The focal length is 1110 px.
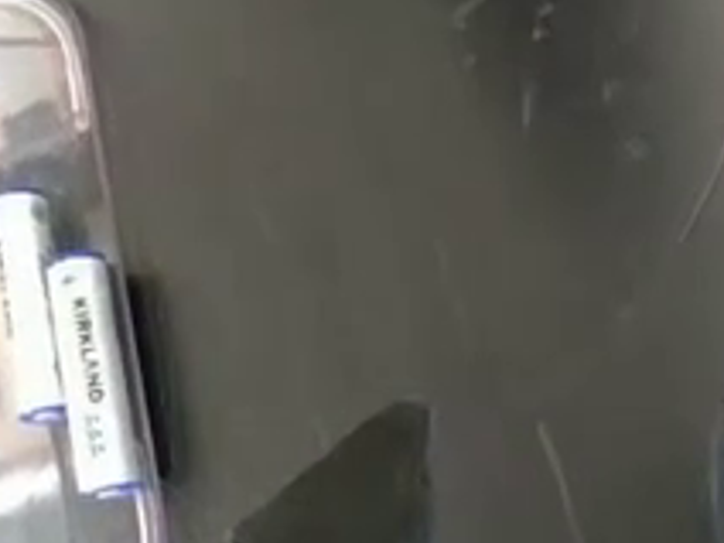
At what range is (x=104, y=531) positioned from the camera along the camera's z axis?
0.684 feet

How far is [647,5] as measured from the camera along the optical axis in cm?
18.4

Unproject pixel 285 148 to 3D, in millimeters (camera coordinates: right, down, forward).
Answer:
(-14, -23, 210)

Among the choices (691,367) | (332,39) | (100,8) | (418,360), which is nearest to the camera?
(691,367)

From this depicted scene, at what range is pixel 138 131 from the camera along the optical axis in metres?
0.227

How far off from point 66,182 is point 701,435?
0.137 m

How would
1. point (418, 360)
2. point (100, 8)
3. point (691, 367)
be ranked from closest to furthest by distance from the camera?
point (691, 367), point (418, 360), point (100, 8)

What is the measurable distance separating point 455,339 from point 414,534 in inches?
3.84

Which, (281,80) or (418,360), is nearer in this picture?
(418,360)

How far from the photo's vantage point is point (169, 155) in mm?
222

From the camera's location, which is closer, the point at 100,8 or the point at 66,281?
the point at 66,281

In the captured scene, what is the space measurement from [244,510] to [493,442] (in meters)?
0.047

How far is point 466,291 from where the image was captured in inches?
7.38

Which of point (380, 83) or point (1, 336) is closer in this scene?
point (380, 83)

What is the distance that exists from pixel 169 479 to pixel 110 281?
0.038 m

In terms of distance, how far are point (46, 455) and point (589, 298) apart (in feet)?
0.357

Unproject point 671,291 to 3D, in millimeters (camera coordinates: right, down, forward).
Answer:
(49, 3, 172)

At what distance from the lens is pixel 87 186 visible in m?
0.229

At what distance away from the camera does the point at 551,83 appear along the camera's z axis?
18.8 cm

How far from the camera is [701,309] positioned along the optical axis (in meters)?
0.169

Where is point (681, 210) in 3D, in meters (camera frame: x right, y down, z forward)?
(0.051, -0.010, 0.174)

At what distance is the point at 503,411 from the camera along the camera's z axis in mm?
180

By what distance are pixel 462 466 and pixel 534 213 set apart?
44 mm
